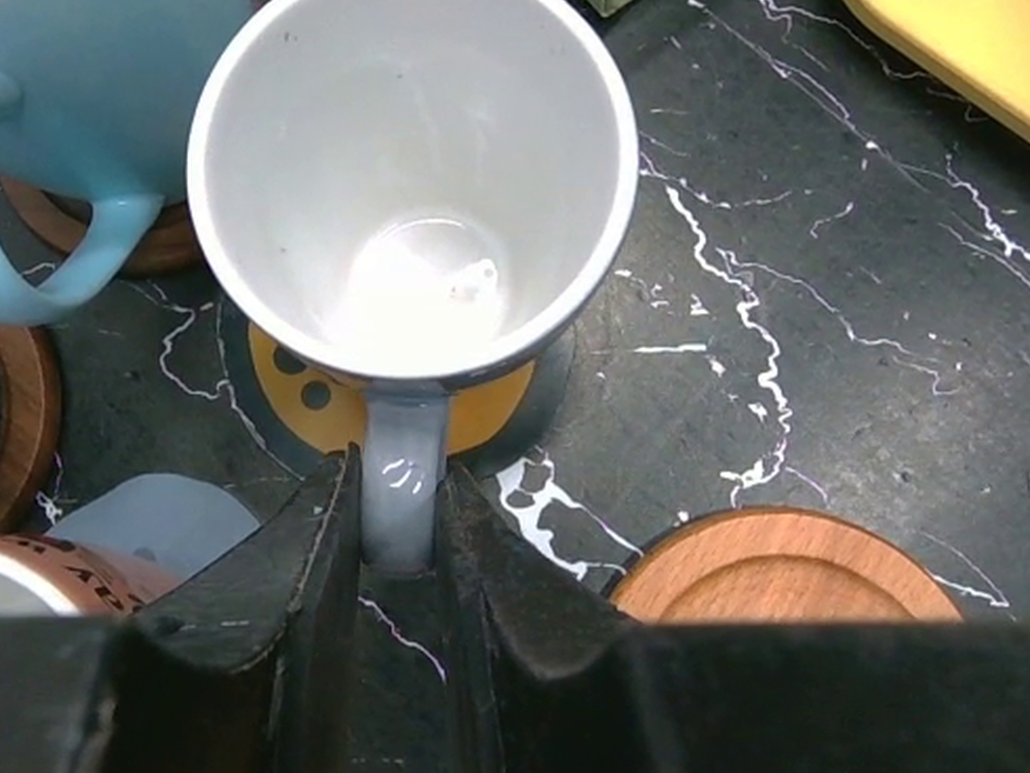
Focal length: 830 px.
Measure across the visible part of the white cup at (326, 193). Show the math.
Actual size: about 5.9 cm
Edges: (196, 114), (557, 335)
Apparent size = sqrt((557 - 196)^2 + (335 - 114)^2) = 423 px
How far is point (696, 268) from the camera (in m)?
0.208
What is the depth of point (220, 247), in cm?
11.2
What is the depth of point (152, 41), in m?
0.147
